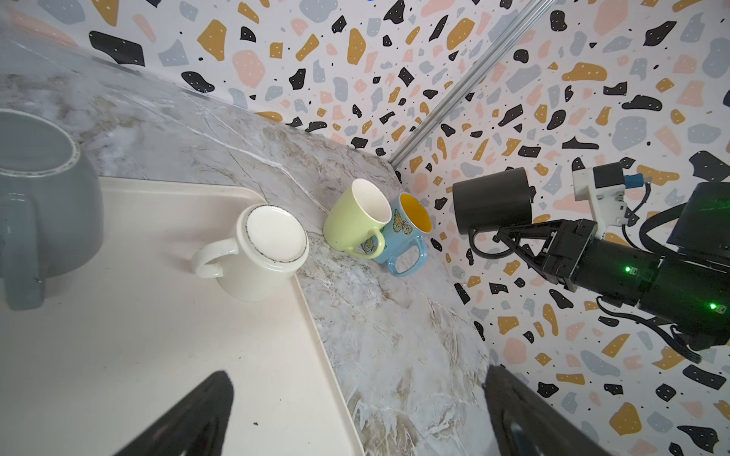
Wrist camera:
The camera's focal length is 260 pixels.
Reading across the image the way English is read, which one comes later, the white mug located at x=268, y=253 or the black mug located at x=491, y=206?
the black mug
If a person looks straight into the lens, is the white mug located at x=268, y=253 on their left side relative to the black mug located at x=491, y=206?
no
